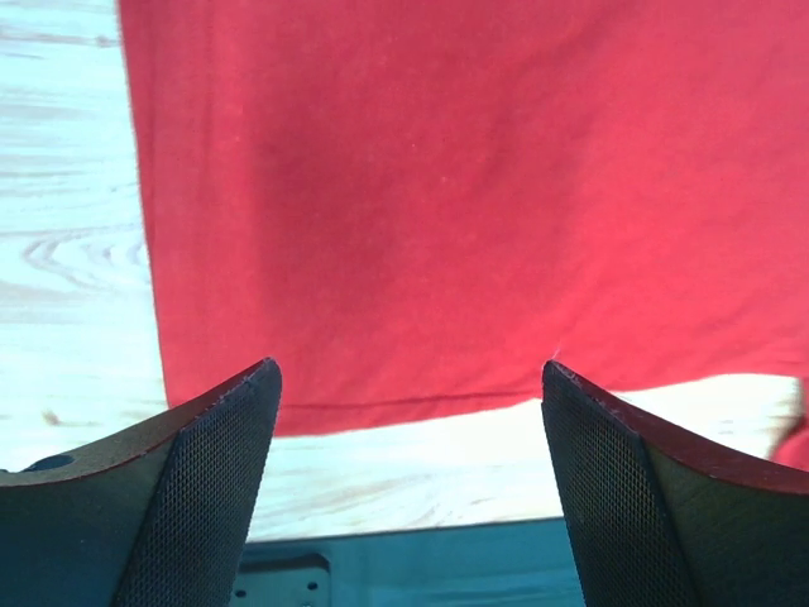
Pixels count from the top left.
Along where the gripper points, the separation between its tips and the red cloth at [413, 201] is 4 inches.
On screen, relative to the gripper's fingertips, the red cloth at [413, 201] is higher.
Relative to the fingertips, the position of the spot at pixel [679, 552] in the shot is lower.
